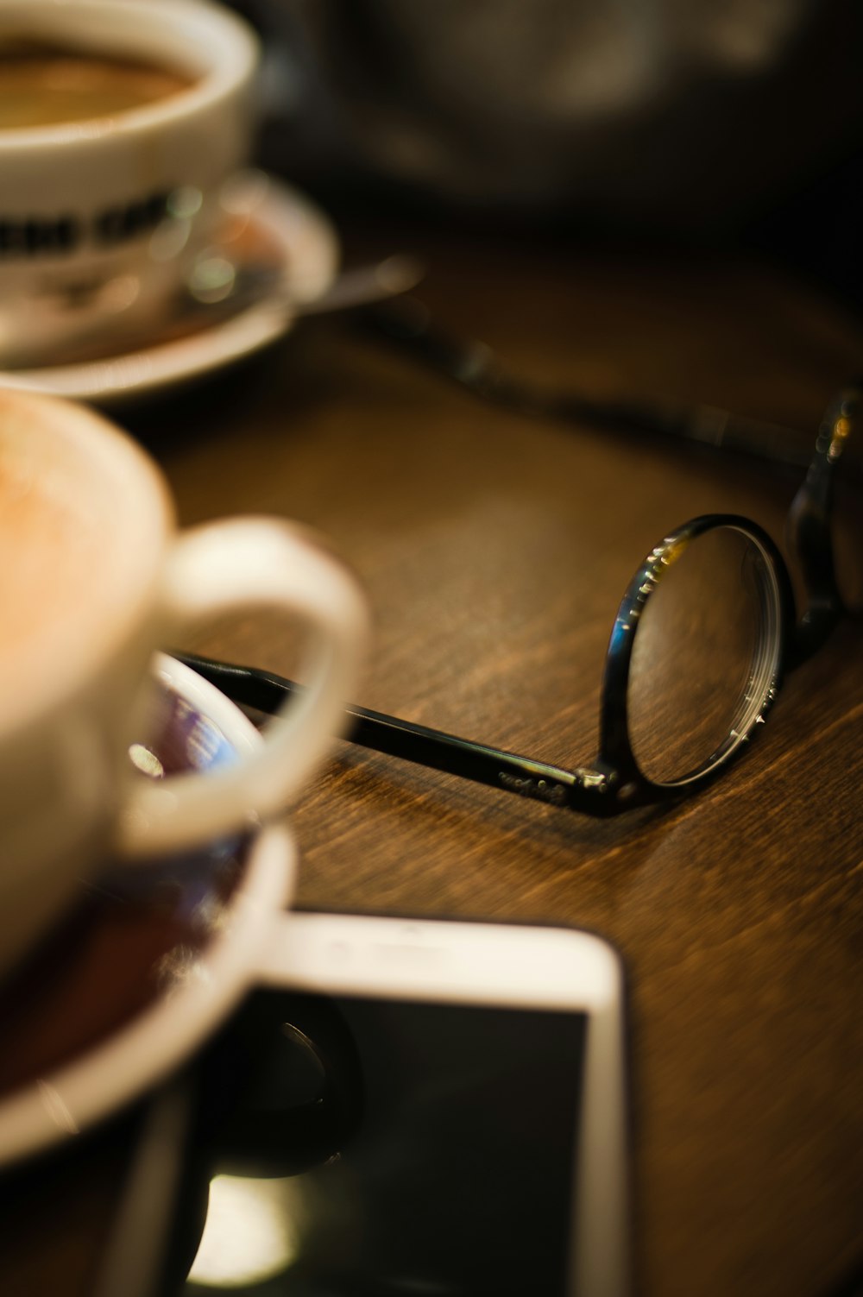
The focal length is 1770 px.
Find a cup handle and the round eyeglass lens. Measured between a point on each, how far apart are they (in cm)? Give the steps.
Cup handle: pixel (305, 717), depth ~ 23.2 cm
Round eyeglass lens: pixel (702, 655), depth ~ 29.6 cm
Gap across the image ~ 6.2 cm
Depth gap = 29.6 - 23.2 = 6.4 cm
Straight-line distance = sqrt(gap across the image**2 + depth gap**2) = sqrt(6.2**2 + 6.4**2) = 8.9 cm
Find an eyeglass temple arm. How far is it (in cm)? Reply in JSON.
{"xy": [571, 405], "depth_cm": 39.4}
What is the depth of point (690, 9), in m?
0.418
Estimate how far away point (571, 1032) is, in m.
0.245
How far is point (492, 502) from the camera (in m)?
0.366
